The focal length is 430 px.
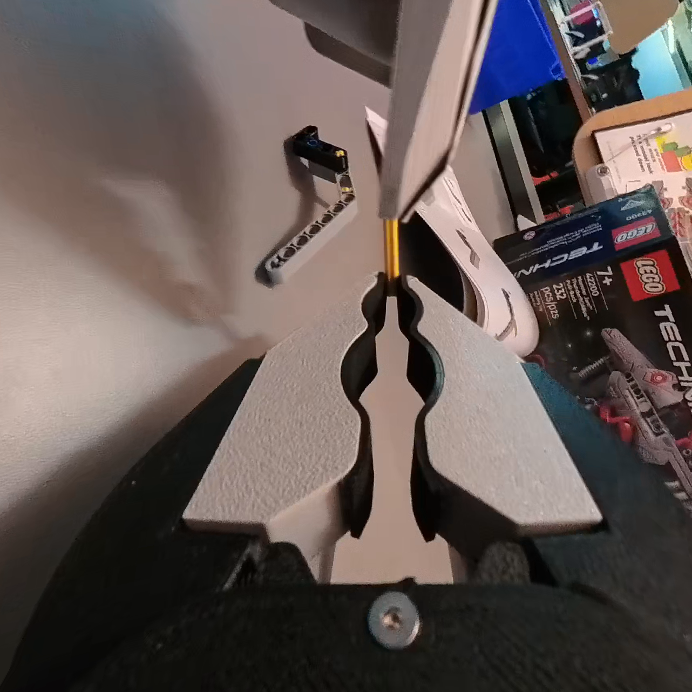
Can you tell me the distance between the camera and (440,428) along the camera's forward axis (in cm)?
7.8

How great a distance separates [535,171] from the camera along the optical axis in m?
2.294

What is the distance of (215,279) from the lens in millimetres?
160

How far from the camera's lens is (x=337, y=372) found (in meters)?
0.093

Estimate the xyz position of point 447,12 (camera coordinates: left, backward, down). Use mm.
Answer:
(-23, -89, -74)

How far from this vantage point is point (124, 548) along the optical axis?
66 mm

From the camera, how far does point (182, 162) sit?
0.531 feet

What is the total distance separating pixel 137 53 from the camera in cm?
15.9

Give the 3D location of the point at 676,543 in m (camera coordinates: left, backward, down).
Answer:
(-0.047, -0.058, 0.028)

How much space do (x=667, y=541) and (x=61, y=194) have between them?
0.160 m

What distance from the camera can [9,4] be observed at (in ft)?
0.431

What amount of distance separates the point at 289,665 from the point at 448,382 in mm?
54

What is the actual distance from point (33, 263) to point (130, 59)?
0.288 feet

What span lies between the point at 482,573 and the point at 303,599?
0.023 m

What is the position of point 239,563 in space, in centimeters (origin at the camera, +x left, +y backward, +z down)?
(1.4, -6.3, 2.9)

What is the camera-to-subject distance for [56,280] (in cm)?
12.3

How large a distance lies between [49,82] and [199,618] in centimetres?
15.3
